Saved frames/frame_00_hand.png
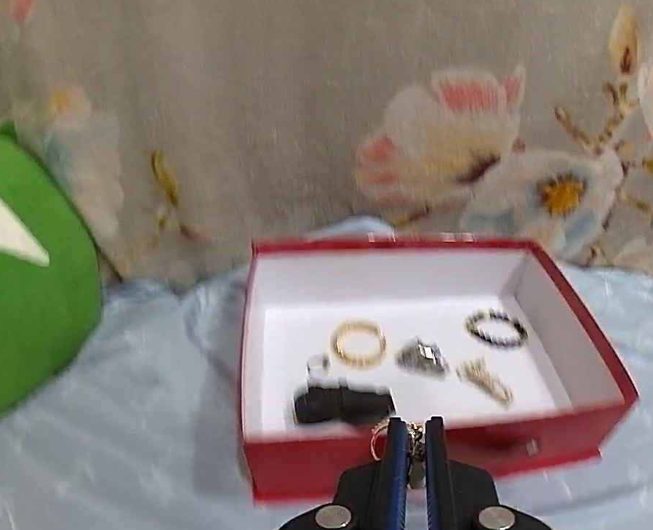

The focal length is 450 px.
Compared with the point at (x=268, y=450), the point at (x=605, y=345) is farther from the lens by 6.6 cm.
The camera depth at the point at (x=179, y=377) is 43.3 cm.
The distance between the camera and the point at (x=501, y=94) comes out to 42.6 cm.
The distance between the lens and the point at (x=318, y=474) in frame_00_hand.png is 30.9 cm.
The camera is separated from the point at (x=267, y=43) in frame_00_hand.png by 39.5 cm.
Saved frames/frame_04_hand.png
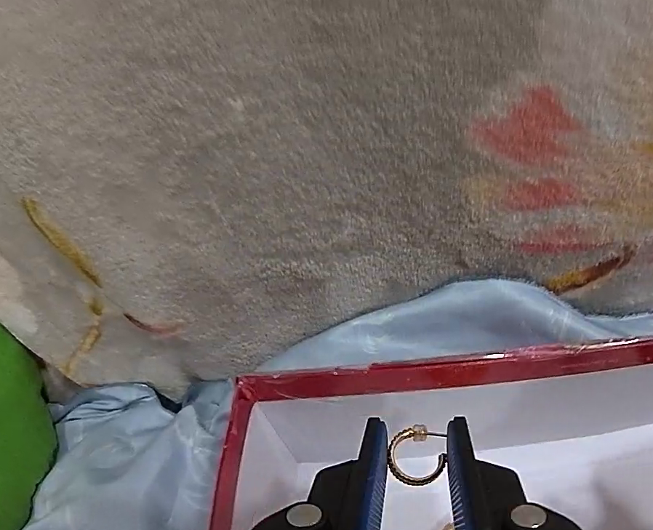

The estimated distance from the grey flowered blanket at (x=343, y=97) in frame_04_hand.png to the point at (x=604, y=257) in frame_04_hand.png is 15.7 cm.
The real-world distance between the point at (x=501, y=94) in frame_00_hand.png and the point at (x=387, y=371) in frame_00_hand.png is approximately 31.8 cm.
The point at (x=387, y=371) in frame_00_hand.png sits 44.8 cm from the camera.
